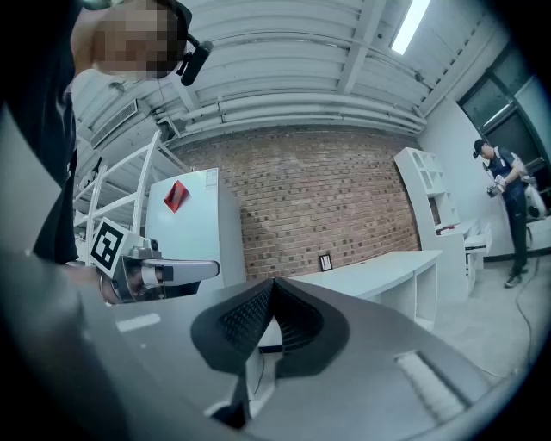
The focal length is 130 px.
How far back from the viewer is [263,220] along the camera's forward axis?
1.261 m

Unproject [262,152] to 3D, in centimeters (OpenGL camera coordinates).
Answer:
(-15.4, 75.8, -144.0)

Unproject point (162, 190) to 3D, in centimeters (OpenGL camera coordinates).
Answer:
(-71.4, 16.0, -66.4)

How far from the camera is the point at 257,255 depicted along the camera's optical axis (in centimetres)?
118.7

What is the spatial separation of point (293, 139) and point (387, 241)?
1664mm

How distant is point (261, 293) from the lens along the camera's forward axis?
8.3cm

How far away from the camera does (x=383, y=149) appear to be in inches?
58.20

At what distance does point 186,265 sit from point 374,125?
8.831 ft

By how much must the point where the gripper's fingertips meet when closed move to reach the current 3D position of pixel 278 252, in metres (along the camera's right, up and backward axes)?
(0.038, -0.291, -1.084)

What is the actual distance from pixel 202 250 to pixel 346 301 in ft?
2.244

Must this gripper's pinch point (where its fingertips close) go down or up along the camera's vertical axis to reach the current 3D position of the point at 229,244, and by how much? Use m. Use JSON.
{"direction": "down", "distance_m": 0.123}

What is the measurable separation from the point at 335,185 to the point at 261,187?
2.655 feet

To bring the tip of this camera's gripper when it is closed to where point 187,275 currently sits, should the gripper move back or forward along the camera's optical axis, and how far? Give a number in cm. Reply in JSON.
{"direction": "forward", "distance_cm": 3.5}

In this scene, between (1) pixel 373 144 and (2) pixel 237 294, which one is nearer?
(2) pixel 237 294

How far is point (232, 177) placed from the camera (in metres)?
1.370

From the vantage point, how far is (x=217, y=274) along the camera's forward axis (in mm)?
166

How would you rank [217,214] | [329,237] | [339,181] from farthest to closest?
[339,181], [329,237], [217,214]

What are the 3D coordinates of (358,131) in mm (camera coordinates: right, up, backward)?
(1247, 1269, -1545)

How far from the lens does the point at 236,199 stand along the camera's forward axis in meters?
1.118

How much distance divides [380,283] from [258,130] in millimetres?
1961

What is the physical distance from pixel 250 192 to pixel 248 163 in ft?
1.217

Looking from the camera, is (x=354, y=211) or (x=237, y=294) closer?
(x=237, y=294)

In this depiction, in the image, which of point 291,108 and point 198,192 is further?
point 291,108

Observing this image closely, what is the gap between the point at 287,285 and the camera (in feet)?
0.314

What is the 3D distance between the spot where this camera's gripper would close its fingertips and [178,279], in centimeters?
12.2

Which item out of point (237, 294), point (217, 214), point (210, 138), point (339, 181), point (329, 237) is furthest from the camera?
point (210, 138)

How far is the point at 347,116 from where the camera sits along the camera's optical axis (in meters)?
1.408
